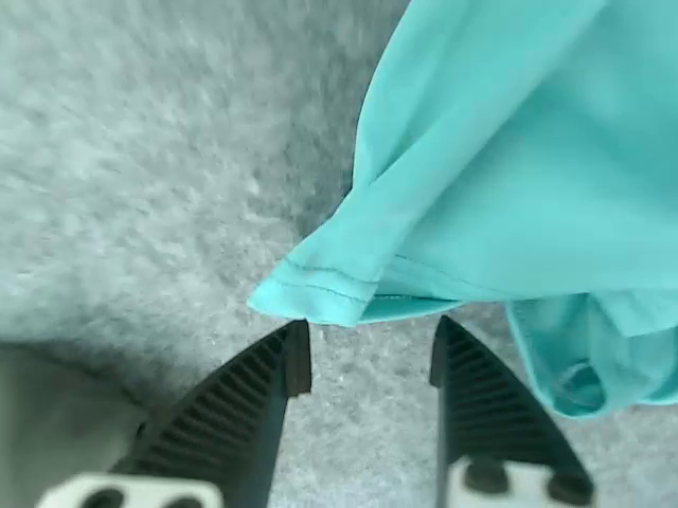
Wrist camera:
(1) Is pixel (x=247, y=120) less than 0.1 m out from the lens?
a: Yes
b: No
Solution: b
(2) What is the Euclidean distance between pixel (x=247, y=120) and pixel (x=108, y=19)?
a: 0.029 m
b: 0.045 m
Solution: b
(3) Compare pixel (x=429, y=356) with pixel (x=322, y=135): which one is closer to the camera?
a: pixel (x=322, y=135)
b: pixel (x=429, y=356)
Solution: a
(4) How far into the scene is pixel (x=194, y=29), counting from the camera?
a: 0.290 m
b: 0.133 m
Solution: b
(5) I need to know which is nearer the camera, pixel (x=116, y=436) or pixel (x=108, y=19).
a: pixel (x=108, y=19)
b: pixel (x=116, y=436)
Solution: a
